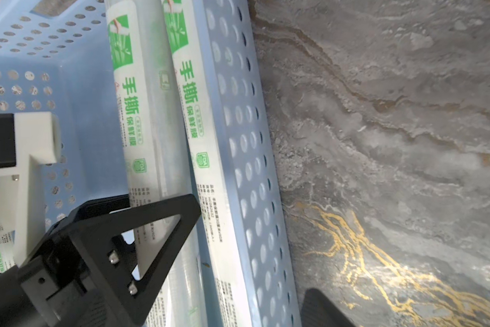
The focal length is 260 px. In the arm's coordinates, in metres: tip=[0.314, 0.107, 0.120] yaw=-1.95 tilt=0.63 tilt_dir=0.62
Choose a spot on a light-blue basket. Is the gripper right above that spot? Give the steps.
Light-blue basket: pixel (39, 57)
Going straight down, the gripper lands at: (271, 232)
Offset right in the picture ~ -0.264 m
Offset up in the picture ~ 0.122 m
Picture right, in the arm's axes = (cos(yaw), sin(yaw)) = (cos(-1.95), sin(-1.95)) = (-0.370, -0.929)
Picture up, in the arm's axes = (-sin(yaw), cos(yaw)) = (0.929, -0.370)
Move = offset right * picture right + offset up * picture up = -0.264 * (-0.370, -0.929) + 0.122 * (0.929, -0.370) = (0.211, 0.200) m
Goal = tip + move = (0.314, 0.107) + (0.211, 0.200) = (0.525, 0.307) m
Length of the move = sqrt(0.211**2 + 0.200**2) = 0.291 m
Lined up (within 0.02 m)? 0.291 >= 0.02, so no
